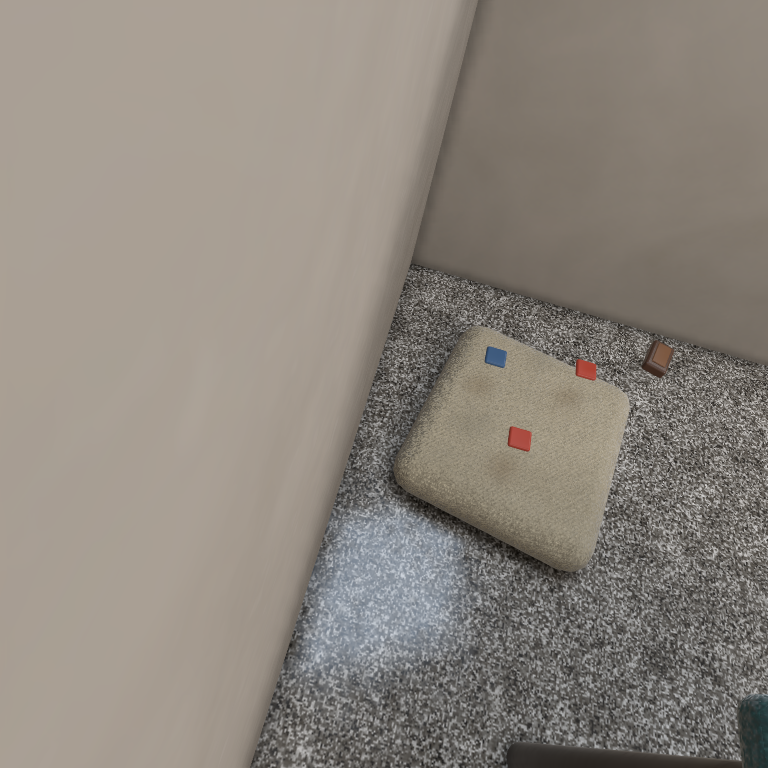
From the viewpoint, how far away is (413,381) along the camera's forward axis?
1478 mm

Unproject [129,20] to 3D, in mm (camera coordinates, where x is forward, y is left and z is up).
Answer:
(77, 37, 53)

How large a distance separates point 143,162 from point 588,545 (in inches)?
49.42

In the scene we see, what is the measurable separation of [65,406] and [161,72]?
5.8 centimetres

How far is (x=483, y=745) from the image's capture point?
1.044m

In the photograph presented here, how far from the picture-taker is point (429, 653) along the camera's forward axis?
111.7 cm

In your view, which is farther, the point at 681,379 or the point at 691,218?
the point at 681,379

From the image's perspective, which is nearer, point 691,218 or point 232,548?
point 232,548

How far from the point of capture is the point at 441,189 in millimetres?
1475

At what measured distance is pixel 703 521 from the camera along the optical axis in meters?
1.376

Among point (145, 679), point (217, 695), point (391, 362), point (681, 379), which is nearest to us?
point (145, 679)

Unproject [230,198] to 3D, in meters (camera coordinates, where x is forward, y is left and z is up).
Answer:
(0.132, 0.038, 0.046)

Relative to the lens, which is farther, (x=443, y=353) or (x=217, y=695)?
(x=443, y=353)

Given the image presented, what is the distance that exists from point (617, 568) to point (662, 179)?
3.113ft

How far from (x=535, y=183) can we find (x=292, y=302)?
1331 mm

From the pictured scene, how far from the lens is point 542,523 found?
1183 mm

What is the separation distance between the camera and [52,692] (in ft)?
0.377

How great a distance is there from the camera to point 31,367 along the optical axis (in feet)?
0.257

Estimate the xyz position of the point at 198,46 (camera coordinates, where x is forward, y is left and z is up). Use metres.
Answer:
(0.098, 0.034, 0.062)

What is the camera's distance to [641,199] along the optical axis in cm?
135.6

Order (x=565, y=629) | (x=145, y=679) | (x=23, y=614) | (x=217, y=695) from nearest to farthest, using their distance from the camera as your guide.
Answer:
1. (x=23, y=614)
2. (x=145, y=679)
3. (x=217, y=695)
4. (x=565, y=629)

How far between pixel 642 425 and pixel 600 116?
0.821m

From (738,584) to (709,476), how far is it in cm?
28.3
